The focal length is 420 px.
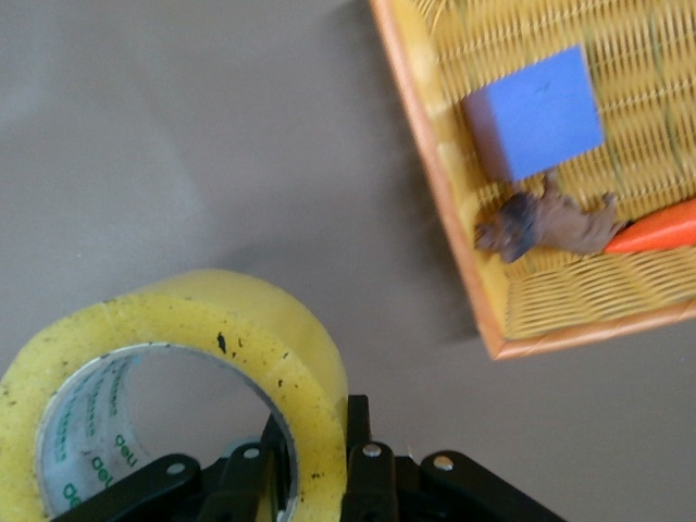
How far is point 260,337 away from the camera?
0.393 ft

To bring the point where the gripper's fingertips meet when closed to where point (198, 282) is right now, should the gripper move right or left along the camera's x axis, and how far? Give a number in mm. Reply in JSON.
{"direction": "left", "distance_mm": 38}

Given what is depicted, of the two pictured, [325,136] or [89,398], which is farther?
[325,136]

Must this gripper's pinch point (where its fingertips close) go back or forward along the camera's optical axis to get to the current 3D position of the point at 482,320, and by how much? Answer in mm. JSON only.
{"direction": "forward", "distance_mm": 127}

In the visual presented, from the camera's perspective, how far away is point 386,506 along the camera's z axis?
0.285 feet

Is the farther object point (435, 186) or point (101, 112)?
point (101, 112)

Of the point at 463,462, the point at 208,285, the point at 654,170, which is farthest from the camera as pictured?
the point at 654,170

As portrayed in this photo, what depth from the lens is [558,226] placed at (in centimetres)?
28.5

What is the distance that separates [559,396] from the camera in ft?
1.211

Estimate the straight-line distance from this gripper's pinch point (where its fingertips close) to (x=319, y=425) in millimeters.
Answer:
43

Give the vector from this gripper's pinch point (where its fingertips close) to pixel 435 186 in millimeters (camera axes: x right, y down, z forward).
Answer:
(65, -108, 102)

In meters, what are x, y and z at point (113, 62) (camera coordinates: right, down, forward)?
(-0.190, -0.160, 0.334)

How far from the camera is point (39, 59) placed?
1.110 ft

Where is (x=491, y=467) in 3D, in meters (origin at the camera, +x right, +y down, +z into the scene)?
(0.132, 0.191, 0.391)

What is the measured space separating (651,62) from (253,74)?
0.292m

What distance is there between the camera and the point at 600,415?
370 mm

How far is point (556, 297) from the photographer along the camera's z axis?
1.023ft

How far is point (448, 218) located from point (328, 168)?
0.115 meters

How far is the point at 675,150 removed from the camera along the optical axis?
12.28 inches

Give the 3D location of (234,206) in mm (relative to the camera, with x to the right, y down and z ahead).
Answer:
(-98, -48, 355)

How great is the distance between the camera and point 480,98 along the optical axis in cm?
26.6

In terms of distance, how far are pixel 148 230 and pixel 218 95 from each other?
13.2cm

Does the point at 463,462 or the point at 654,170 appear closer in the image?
the point at 463,462

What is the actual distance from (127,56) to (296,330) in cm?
31.4

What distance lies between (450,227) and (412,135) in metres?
0.094

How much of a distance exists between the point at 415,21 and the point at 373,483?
275 mm

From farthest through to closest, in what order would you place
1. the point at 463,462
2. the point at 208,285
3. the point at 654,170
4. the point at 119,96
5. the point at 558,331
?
the point at 119,96, the point at 654,170, the point at 558,331, the point at 208,285, the point at 463,462
